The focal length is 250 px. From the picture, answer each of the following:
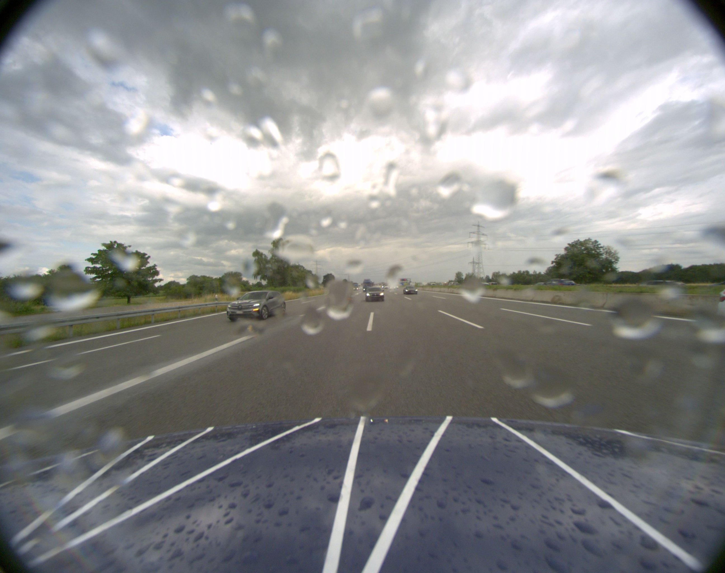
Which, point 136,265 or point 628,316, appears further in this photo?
point 136,265

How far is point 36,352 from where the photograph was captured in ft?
26.0

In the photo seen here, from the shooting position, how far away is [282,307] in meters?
15.5

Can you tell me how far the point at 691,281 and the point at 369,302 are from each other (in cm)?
2068

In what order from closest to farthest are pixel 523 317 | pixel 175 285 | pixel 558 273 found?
pixel 523 317
pixel 175 285
pixel 558 273

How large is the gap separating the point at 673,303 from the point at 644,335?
73.7 inches

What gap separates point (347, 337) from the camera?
27.0ft

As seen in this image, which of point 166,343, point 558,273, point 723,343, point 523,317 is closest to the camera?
point 723,343

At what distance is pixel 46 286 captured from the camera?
138 feet

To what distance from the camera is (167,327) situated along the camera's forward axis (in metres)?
12.4

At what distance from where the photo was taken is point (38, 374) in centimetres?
567

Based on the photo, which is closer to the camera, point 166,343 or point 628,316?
point 628,316

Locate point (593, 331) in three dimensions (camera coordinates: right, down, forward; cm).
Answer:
(707, 131, 786)

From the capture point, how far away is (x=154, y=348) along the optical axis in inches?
303

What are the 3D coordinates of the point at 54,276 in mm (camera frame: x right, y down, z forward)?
(-55496, -2354, 45654)

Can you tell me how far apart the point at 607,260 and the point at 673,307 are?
272 feet

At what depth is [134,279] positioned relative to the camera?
37.6 m

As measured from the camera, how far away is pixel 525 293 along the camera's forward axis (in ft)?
67.0

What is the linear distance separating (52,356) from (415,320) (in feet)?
40.0

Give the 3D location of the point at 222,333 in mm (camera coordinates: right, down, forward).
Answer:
(-5529, 1727, 9969)

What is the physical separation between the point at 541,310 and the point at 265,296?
15.1m

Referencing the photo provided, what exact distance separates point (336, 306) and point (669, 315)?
18249mm

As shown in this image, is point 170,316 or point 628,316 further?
point 170,316
